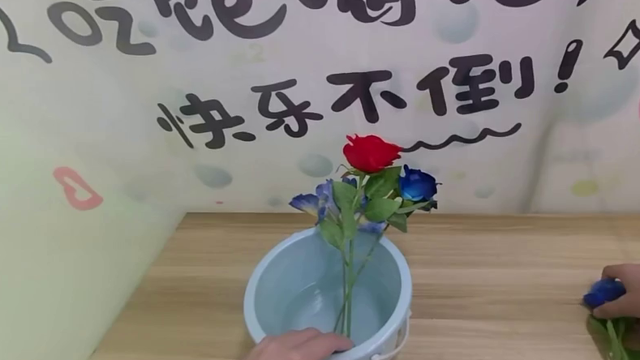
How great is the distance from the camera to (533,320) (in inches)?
21.51

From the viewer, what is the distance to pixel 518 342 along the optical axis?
526 millimetres

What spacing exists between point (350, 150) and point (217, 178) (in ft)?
1.025

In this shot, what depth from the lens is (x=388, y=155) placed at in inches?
19.19

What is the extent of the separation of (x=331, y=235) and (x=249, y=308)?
12.8 centimetres

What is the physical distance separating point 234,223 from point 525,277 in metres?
0.556

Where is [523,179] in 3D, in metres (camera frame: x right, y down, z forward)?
(0.350, 0.002, 0.628)

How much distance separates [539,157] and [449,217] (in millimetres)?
215

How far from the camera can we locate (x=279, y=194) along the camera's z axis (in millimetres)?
751

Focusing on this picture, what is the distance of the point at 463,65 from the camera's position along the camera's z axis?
1.534 feet

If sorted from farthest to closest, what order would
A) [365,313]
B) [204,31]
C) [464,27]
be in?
1. [365,313]
2. [204,31]
3. [464,27]

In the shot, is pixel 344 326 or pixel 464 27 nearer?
pixel 464 27

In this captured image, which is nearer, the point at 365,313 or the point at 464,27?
the point at 464,27

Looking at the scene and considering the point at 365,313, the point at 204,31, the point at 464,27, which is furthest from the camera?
the point at 365,313

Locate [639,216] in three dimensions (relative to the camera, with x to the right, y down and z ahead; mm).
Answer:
(598, 81, 654)

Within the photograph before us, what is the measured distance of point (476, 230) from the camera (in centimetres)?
69.1

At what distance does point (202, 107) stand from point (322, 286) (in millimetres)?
329

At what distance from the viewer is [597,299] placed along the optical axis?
520 mm

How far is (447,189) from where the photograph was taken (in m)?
0.674

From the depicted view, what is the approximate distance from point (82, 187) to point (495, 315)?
622mm

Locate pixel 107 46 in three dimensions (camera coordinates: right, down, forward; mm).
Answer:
(-274, -194, 540)

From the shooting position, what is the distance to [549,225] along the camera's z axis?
66.7 cm
